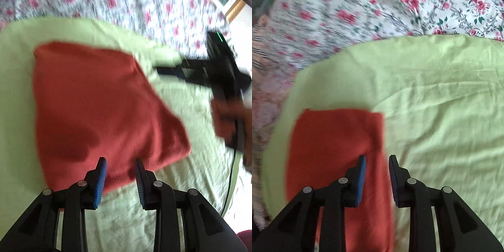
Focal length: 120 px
Of the folded red cloth located at <92, 104> and the surface at <61, 168>, is the latter farther from the camera? Answer yes or no.
No
Does the surface at <129, 160> or the surface at <190, 109> sit farther from the camera?
The surface at <190, 109>
From where this photo was taken, how far away is the surface at <67, 51>?
19.8 centimetres
What distance separates the surface at <117, 33> from the camera?
31.9 centimetres
Could you tell me how far apart the folded red cloth located at <92, 104> and the surface at <129, 160> really are?
9.5 centimetres
